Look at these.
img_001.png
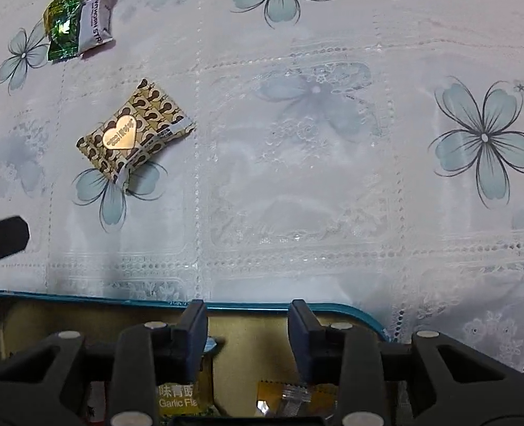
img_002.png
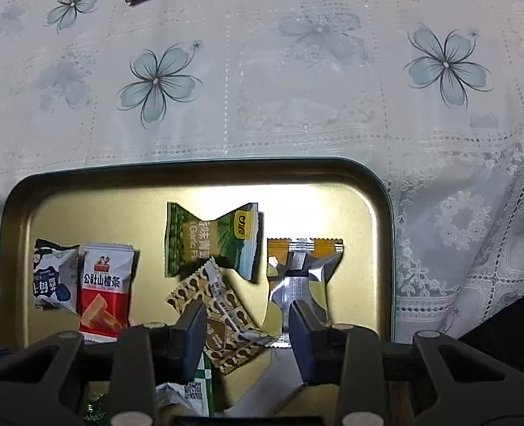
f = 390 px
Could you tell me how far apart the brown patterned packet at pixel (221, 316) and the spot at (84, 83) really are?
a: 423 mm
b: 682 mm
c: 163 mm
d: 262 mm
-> d: 262 mm
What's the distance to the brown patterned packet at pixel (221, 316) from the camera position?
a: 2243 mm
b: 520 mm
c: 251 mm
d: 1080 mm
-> c: 251 mm
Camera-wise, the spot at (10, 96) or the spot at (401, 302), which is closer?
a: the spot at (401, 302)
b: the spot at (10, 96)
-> a: the spot at (401, 302)
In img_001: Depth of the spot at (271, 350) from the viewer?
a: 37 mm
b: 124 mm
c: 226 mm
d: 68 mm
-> c: 226 mm
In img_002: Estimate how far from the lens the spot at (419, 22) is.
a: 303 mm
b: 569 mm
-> a: 303 mm
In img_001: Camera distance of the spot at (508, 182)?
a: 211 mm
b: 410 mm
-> a: 211 mm
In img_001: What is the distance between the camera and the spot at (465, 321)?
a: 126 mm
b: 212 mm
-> b: 212 mm
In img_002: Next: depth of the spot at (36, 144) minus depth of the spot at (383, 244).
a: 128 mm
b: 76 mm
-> b: 76 mm
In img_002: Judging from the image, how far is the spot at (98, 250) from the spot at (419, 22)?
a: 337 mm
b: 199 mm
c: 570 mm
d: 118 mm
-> a: 337 mm
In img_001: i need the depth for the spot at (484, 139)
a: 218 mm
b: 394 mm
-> a: 218 mm
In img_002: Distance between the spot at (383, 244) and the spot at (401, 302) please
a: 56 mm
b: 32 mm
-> a: 56 mm
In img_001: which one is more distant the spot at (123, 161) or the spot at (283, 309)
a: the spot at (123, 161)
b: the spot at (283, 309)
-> a: the spot at (123, 161)
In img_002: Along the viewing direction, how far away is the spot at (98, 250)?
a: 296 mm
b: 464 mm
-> a: 296 mm
